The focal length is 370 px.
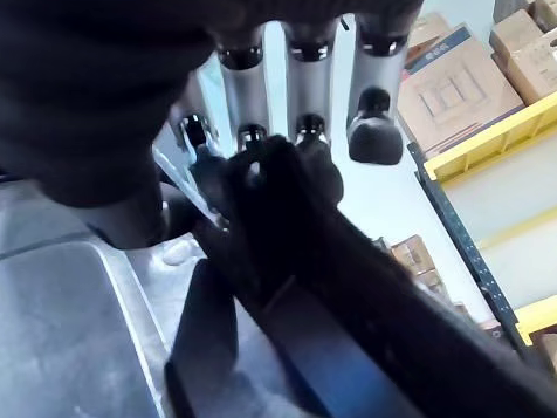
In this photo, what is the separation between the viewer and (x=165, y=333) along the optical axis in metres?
0.138

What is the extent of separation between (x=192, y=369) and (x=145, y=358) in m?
0.036

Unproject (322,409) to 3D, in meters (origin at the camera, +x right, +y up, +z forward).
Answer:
(0.012, -0.053, 0.096)

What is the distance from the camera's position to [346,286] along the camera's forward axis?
0.084 m

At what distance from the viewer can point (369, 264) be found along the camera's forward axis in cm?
7.9

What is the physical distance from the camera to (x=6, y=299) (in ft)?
0.531

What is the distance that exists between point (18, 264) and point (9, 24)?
0.535 ft

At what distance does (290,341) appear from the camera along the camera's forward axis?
0.096 metres

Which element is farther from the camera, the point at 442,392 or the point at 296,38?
the point at 296,38

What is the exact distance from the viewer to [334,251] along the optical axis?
0.281 feet

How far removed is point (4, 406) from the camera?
127 millimetres

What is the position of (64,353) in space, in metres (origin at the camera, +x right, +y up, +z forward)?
(-0.083, -0.056, 0.140)

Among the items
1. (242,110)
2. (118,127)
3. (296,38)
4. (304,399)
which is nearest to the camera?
(118,127)

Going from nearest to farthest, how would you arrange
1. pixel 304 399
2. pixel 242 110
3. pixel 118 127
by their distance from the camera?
1. pixel 118 127
2. pixel 304 399
3. pixel 242 110

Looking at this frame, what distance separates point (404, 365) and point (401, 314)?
12 mm

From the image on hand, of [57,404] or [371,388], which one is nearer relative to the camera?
[371,388]

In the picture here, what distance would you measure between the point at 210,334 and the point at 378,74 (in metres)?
0.097

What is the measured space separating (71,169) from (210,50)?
34 mm

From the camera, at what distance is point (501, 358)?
5.9 centimetres

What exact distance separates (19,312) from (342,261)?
0.149m

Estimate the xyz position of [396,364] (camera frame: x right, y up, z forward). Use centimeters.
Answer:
(2.5, -3.3, 7.8)

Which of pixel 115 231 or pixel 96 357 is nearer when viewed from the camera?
pixel 115 231

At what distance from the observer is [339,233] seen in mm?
84
